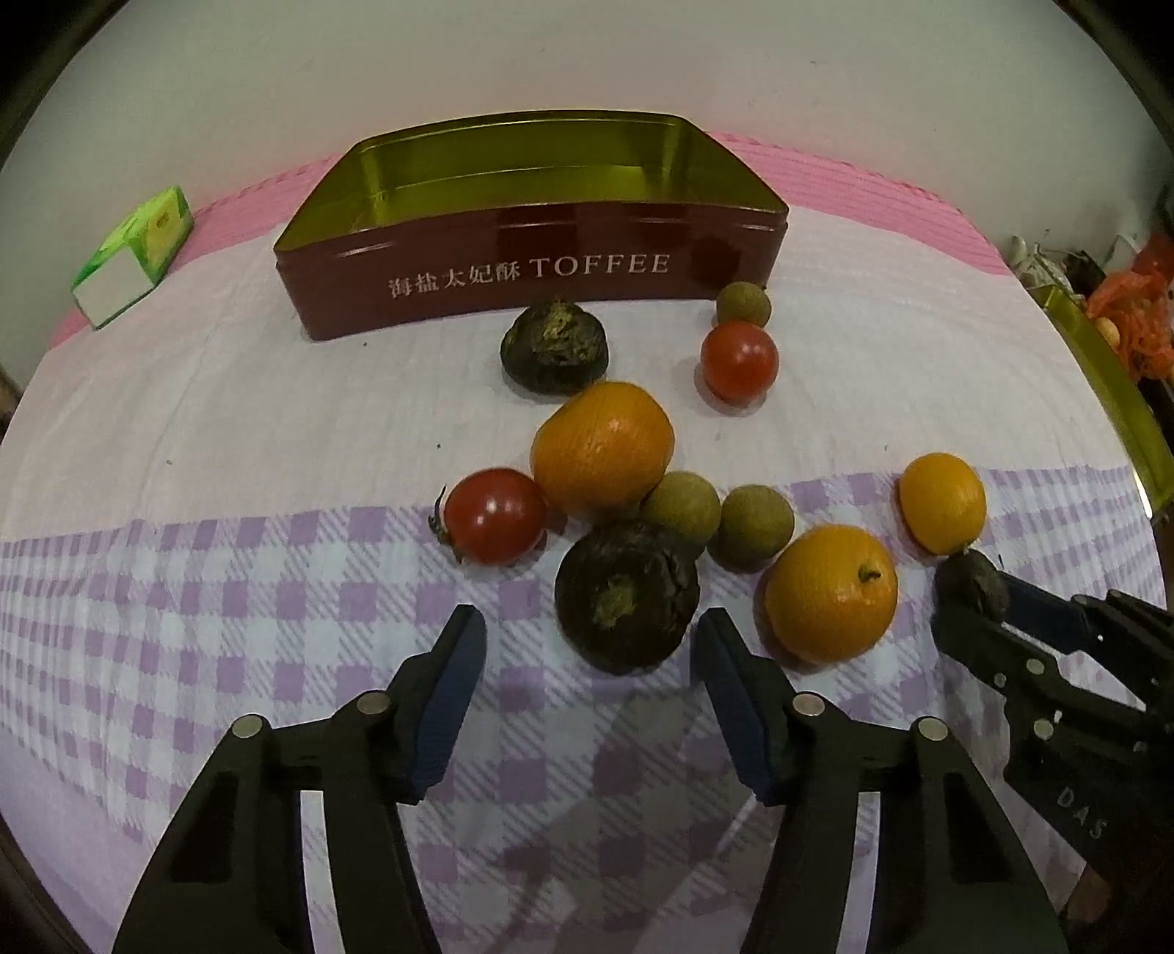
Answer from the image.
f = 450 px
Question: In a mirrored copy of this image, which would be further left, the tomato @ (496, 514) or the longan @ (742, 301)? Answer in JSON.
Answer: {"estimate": "the longan"}

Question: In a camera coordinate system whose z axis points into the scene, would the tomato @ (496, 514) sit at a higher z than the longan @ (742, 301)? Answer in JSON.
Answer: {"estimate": "no"}

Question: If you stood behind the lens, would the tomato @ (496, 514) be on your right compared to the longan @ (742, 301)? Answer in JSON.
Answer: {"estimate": "no"}

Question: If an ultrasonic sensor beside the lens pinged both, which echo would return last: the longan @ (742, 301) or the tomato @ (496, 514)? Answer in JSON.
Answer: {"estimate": "the longan"}

